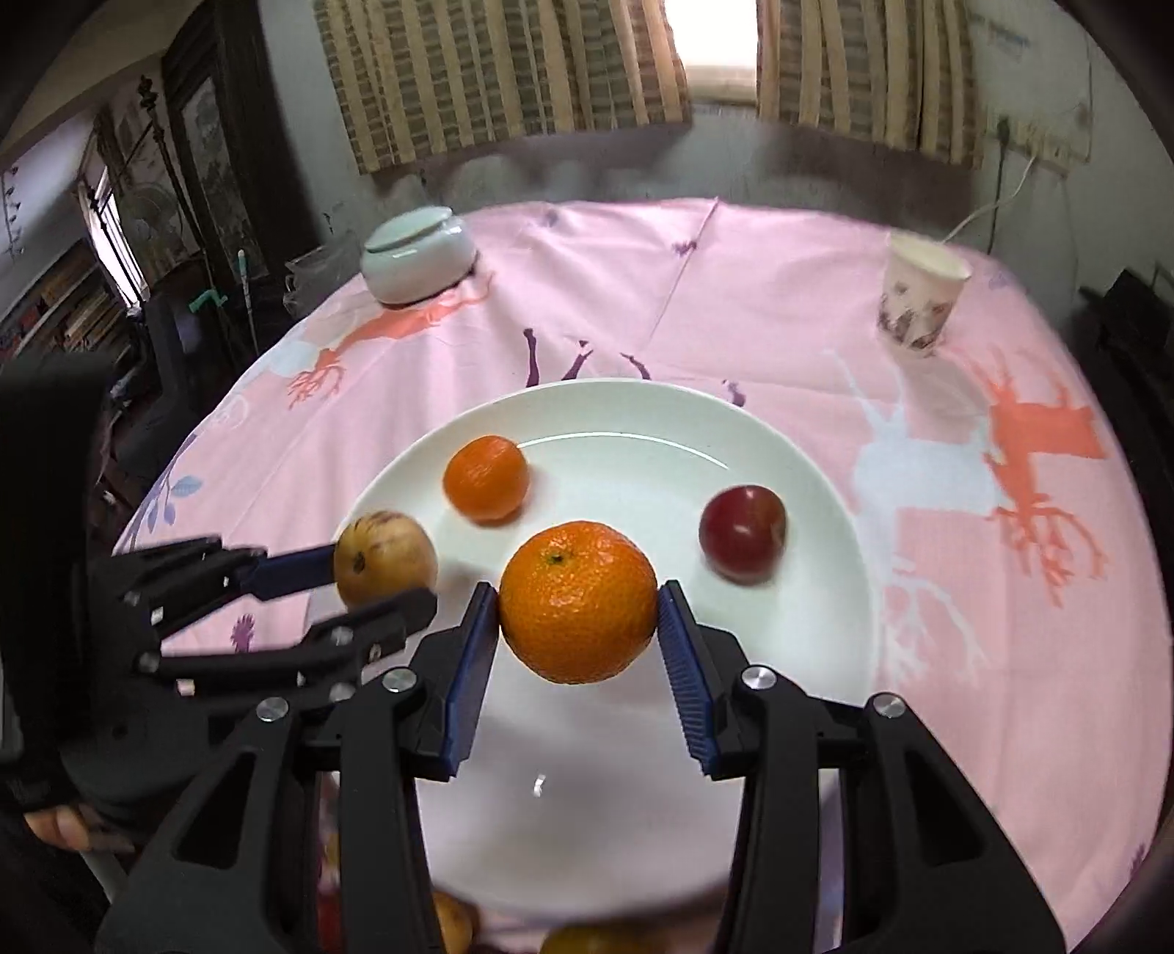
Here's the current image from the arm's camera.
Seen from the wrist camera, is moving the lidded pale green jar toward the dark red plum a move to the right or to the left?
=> right
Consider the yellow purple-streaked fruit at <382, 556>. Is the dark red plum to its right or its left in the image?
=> right
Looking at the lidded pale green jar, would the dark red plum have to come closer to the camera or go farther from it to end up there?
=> farther
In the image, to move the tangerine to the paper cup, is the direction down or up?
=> up
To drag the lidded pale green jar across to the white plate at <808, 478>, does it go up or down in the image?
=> down
